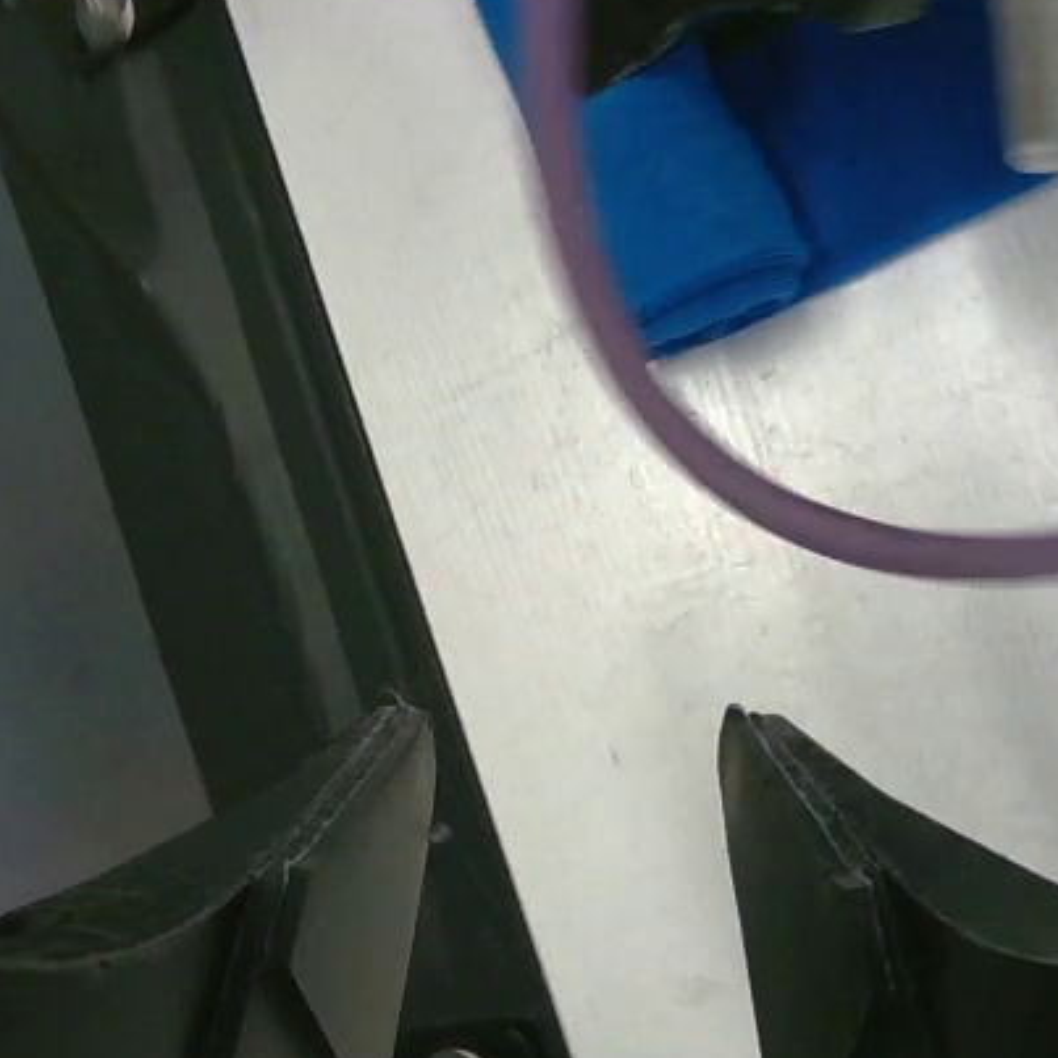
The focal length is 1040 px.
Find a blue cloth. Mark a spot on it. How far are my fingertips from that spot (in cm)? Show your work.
Where the fingertips would meet: at (557, 717), depth ~ 14.9 cm
Blue cloth: at (767, 171), depth ~ 30.0 cm
Forward = object depth - fingertip depth = 30.0 - 14.9 = 15.1 cm
Right of the fingertips ~ 5.8 cm
Down from the fingertips ~ -14.0 cm
Total distance = sqrt(forward**2 + right**2 + down**2) = sqrt(15.1**2 + 5.8**2 + (-14.0)**2) = 21.4 cm
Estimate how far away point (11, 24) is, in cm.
44.3
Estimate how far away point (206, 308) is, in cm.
41.8
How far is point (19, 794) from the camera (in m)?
0.505
